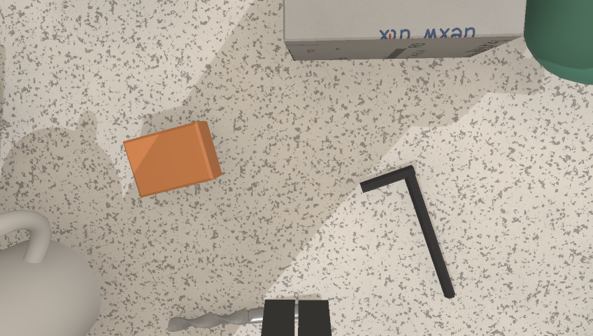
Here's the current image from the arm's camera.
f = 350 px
Prompt: How far is point 349,311 from the hex key at 422,217? (Unit: metres)
Response: ~0.073 meters

Prompt: Can you tell how much farther the camera is from the block at 173,158 than from the box at 398,28? (Unit: metres)
Response: ~0.050 meters

Prompt: What is the direct line distance between the block at 173,158 and the box at 398,28? (Unit: metres)
Response: ~0.127 meters

Prompt: How far does the camera sit from the hex key at 422,217? (Unit: metres)
Response: ~0.196 meters

